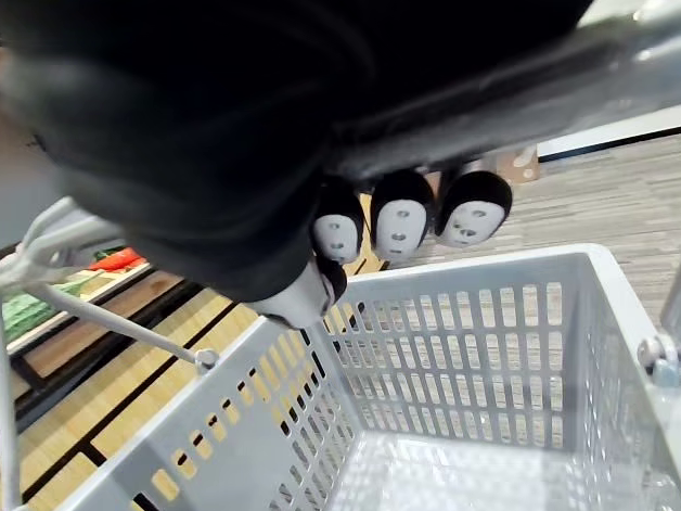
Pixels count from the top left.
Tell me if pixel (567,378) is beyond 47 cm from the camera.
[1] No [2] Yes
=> [1] No
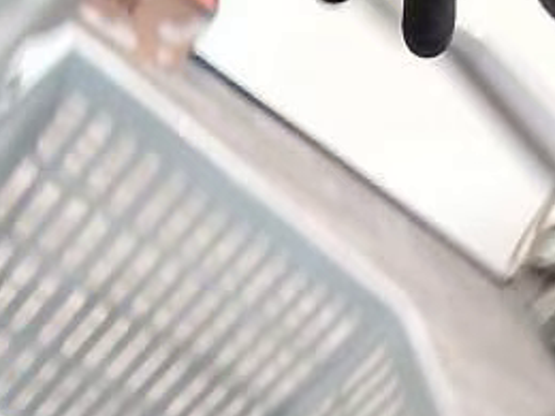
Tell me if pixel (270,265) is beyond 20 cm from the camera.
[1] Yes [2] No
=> [1] Yes
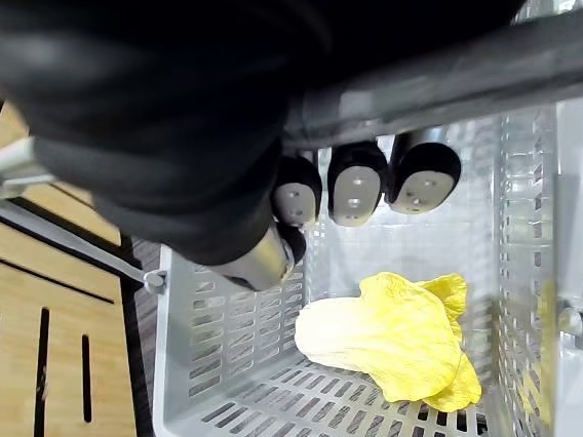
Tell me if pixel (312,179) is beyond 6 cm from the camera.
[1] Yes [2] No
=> [1] Yes
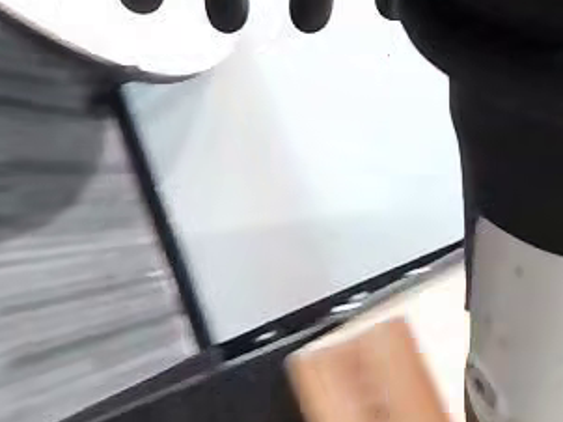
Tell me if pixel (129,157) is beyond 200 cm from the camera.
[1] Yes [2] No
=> [2] No
